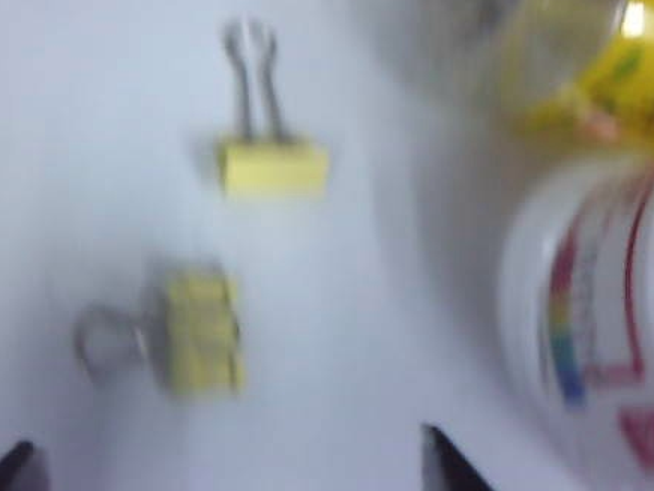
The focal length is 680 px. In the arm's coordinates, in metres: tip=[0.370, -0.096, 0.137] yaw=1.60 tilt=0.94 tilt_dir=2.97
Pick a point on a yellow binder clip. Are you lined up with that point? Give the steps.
Yellow binder clip: at (279, 164)
Spot straight below the gripper: (178, 461)
Error right in the image: about 0.016 m
Error up in the image: about 0.068 m
Image right, in the arm's axes = (cos(yaw), sin(yaw)) = (cos(1.60), sin(1.60)) = (-0.029, 1.000)
Image up, in the arm's axes = (-sin(yaw), cos(yaw)) = (-1.000, -0.029)
Move = error right * image right + error up * image up = 0.016 * (-0.029, 1.000) + 0.068 * (-1.000, -0.029) = (-0.068, 0.014) m
New position = tip + move = (0.370, -0.096) + (-0.068, 0.014) = (0.302, -0.082) m
Distance to move = sqrt((-0.068)^2 + 0.014^2) = 0.069 m
Lined up (within 0.02 m)? 0.069 >= 0.02, so no
